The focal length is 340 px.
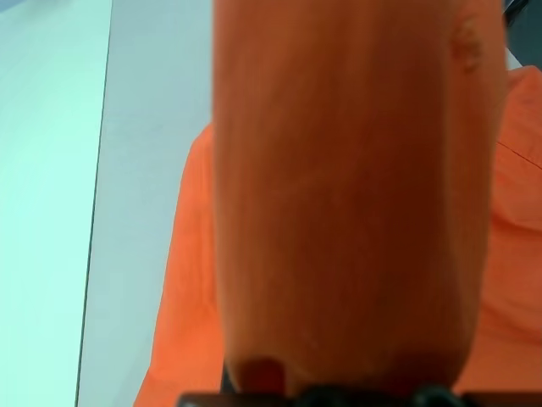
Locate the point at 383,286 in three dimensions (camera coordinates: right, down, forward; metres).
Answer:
(0.020, 0.015, 0.061)

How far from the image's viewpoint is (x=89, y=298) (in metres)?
0.291

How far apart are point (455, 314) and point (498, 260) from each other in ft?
0.421

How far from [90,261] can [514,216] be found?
33.0cm

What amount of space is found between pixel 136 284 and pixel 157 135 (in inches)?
6.44

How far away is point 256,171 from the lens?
6.1 cm

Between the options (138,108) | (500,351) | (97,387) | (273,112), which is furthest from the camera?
(138,108)

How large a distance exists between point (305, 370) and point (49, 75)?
23.31 inches

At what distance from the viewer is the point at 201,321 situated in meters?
0.172

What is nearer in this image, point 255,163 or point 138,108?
point 255,163

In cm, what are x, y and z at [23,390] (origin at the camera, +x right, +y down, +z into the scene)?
(-20.4, 15.5, 27.1)

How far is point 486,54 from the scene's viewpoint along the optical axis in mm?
87

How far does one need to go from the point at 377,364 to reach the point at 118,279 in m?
0.280

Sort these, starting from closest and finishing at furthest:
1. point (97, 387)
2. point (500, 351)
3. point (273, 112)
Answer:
point (273, 112) < point (500, 351) < point (97, 387)

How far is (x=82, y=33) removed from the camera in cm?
51.4

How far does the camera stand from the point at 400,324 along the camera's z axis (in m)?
0.063

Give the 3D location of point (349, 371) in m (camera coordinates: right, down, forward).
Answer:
(0.014, 0.031, 0.060)

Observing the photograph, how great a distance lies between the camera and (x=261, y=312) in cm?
6.2

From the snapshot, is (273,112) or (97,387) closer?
(273,112)

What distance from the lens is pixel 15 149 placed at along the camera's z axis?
1.445 feet

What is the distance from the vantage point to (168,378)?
17.4 cm

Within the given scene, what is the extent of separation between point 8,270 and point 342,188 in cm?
41.1

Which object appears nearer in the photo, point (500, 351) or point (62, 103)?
point (500, 351)
